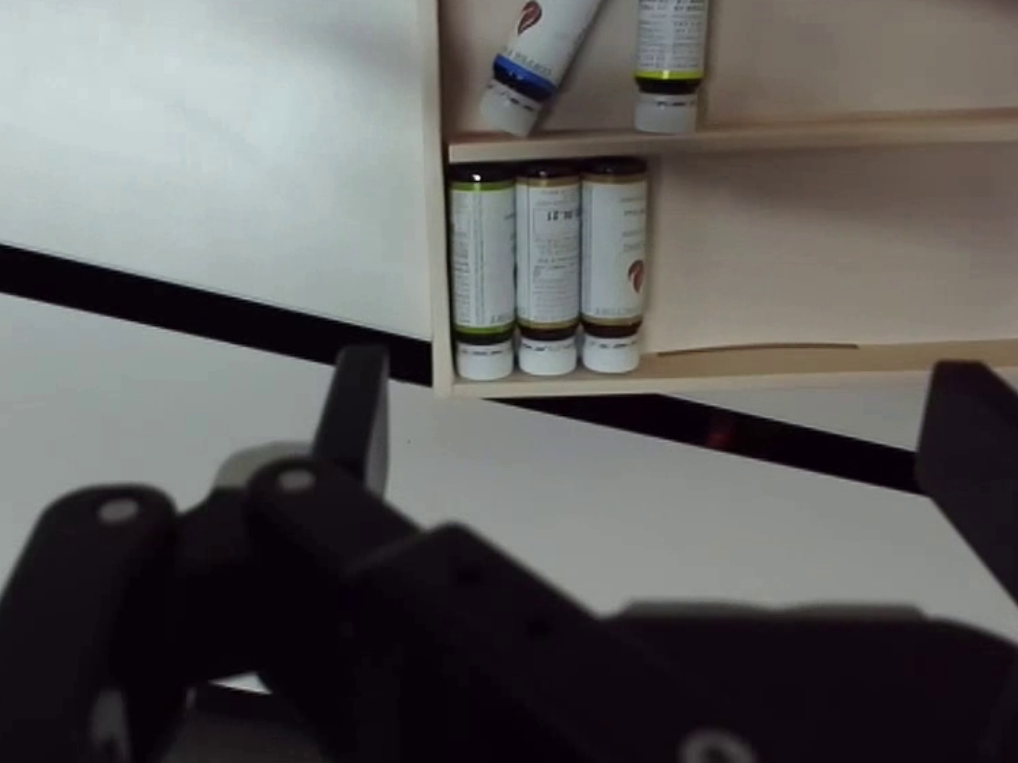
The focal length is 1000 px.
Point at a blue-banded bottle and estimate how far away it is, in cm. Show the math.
Pixel: (562, 8)
Endpoints: (523, 5), (586, 37)
Size in the image = sqrt((586 - 523)**2 + (37 - 5)**2) = 71 px
Real size ~ 2.4 cm
Depth = focal length * real size / size in the image = 1000 * 2.4 / 71 = 33.8 cm
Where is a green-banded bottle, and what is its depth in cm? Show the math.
Pixel: (484, 259)
Endpoints: (481, 170), (481, 380)
Size in the image = 380 - 170 = 210 px
Real size ~ 7.8 cm
Depth = focal length * real size / size in the image = 1000 * 7.8 / 210 = 37.1 cm
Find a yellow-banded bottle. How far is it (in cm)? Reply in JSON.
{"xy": [673, 3], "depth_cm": 33.4}
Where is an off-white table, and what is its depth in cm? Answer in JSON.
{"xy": [7, 56], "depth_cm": 35.0}
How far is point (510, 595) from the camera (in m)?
0.089
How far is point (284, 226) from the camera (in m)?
0.372
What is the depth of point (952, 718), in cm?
8.4
